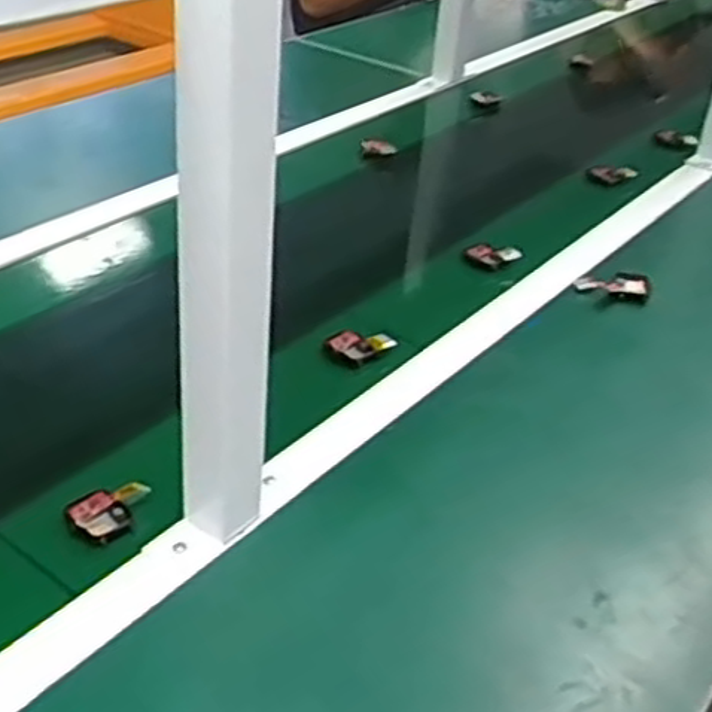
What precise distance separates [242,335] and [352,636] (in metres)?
0.199

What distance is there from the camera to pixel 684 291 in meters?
0.963

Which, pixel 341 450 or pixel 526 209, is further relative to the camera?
pixel 526 209

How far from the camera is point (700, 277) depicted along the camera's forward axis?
0.991 m

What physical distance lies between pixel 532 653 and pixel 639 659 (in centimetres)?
6.4

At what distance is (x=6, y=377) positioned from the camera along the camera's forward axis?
0.935 metres

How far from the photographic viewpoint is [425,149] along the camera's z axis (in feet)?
4.795

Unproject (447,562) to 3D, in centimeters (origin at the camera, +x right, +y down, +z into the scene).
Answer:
(6.1, 13.9, 64.6)

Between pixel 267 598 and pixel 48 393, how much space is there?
438mm

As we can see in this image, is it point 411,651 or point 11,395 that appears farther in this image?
point 11,395

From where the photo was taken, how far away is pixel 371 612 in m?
0.610

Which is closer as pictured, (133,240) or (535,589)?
(535,589)

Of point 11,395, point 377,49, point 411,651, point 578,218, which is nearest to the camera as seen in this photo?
point 411,651

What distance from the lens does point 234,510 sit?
637mm

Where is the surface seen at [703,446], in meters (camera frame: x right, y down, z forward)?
(0.267, 0.069, 0.750)

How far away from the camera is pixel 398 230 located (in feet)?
4.991

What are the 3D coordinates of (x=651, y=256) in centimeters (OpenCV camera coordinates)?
(29.4, -9.9, 96.7)

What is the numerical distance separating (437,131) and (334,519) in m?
0.911

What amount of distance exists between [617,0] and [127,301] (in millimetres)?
1268

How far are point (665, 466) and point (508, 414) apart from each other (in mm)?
122

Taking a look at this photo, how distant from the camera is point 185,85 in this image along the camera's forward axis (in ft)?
1.613

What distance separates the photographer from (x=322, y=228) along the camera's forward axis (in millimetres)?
1631

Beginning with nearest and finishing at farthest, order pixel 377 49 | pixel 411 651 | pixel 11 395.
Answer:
1. pixel 411 651
2. pixel 11 395
3. pixel 377 49
